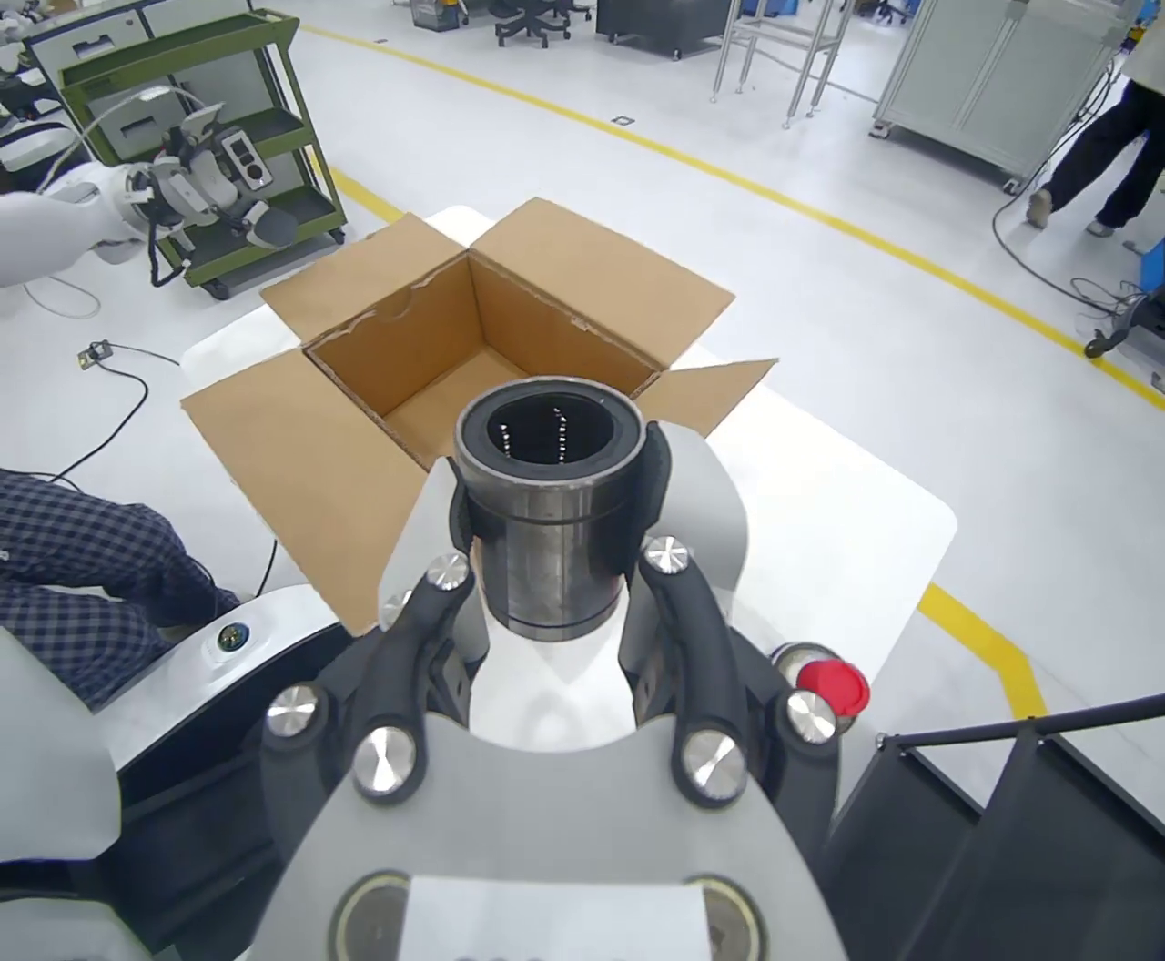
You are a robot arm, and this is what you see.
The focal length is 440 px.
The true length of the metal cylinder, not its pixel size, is 7.7 centimeters.
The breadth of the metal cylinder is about 4.1 centimeters.
